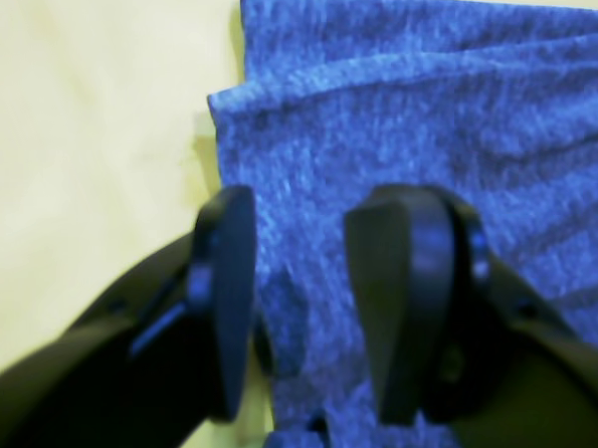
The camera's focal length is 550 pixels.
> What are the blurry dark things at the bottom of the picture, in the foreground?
The gripper's fingers.
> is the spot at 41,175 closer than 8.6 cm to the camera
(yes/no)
no
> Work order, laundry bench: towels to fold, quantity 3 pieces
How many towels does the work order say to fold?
3 pieces
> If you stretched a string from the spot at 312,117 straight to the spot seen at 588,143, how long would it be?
11 cm
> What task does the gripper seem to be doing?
Handling or folding a cloth.
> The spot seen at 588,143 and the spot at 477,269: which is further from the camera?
the spot seen at 588,143
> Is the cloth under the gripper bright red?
No, it's blue.
